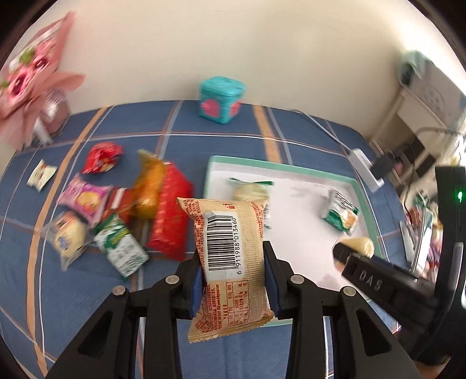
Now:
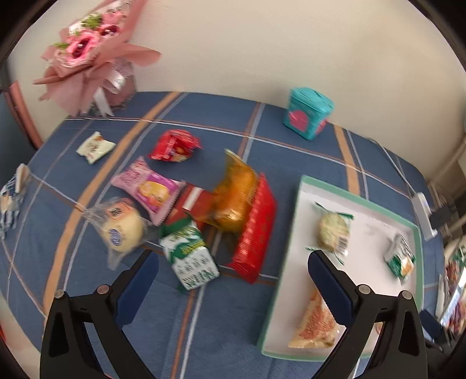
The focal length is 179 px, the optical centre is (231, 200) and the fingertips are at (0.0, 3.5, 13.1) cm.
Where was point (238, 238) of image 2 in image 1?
[153, 221]
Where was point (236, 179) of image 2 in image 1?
[148, 172]
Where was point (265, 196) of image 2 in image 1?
[174, 180]
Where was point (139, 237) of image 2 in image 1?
[82, 240]
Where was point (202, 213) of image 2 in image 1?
[124, 207]
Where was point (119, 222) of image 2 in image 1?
[64, 231]
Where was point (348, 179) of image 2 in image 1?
[266, 150]
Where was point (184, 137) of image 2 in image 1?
[107, 148]
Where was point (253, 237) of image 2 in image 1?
[165, 217]
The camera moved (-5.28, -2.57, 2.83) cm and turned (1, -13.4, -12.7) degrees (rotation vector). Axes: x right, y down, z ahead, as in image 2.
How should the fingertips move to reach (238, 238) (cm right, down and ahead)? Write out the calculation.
Match in image 1: (153, 221)
Lens distortion: too large to triangulate
Depth by eye ~ 20.8 cm
Right of the camera = (x - centre x) * depth / focal length = (238 - 231) * 20.8 / 179 = 0.8 cm
Down from the camera = (y - centre y) * depth / focal length = (238 - 200) * 20.8 / 179 = 4.4 cm
From the fingertips = (right, down, depth) - fingertips = (0.8, 4.4, 20.8) - (0.0, 3.5, 13.1) = (0.8, 0.9, 7.7) cm
Is that point where the fingertips would close? no
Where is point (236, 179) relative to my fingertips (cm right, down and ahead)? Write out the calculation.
Match in image 1: (148, 172)
Lens distortion: too large to triangulate
Depth by eye ~ 20.7 cm
Right of the camera = (x - centre x) * depth / focal length = (236 - 231) * 20.7 / 179 = 0.6 cm
Down from the camera = (y - centre y) * depth / focal length = (179 - 200) * 20.7 / 179 = -2.4 cm
From the fingertips = (right, down, depth) - fingertips = (0.6, -2.4, 20.7) - (0.0, 3.5, 13.1) = (0.6, -5.9, 7.6) cm
Is that point where the fingertips would close? no
